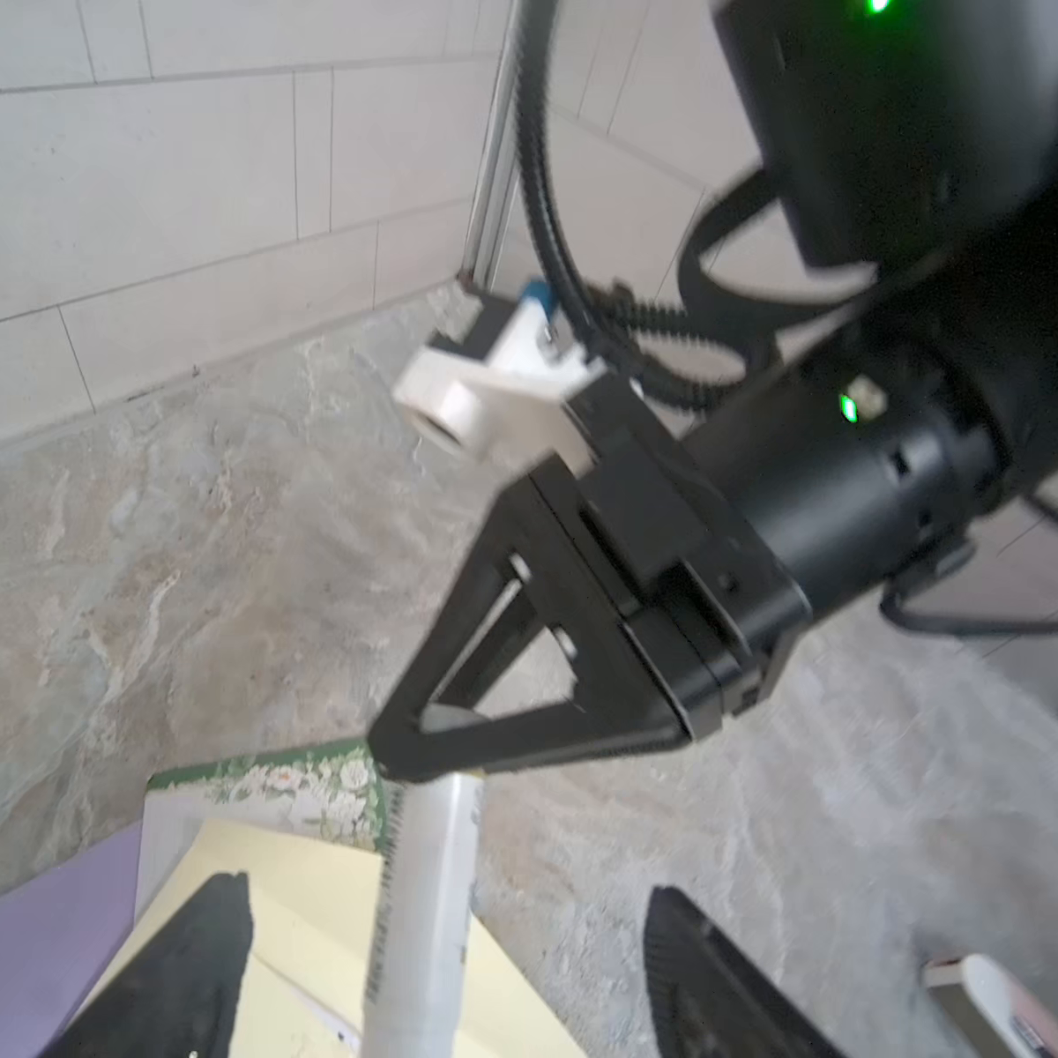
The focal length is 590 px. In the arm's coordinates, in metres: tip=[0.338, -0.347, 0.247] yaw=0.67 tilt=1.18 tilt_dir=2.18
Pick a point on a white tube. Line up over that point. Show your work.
White tube: pixel (425, 926)
Going straight down, the gripper lands at: (396, 974)
Offset right in the picture: about 0.007 m
Offset up in the picture: about 0.009 m
Picture right, in the arm's axes = (cos(yaw), sin(yaw)) = (cos(0.67), sin(0.67)) = (0.784, 0.621)
Picture up, in the arm's axes = (-sin(yaw), cos(yaw)) = (-0.621, 0.784)
Move = offset right * picture right + offset up * picture up = 0.007 * (0.784, 0.621) + 0.009 * (-0.621, 0.784) = (0.000, 0.011) m
Target = tip + move = (0.338, -0.347) + (0.000, 0.011) = (0.338, -0.336) m
Length of the move = sqrt(0.000^2 + 0.011^2) = 0.011 m
Already lined up (within 0.02 m)? 0.011 < 0.02, so yes
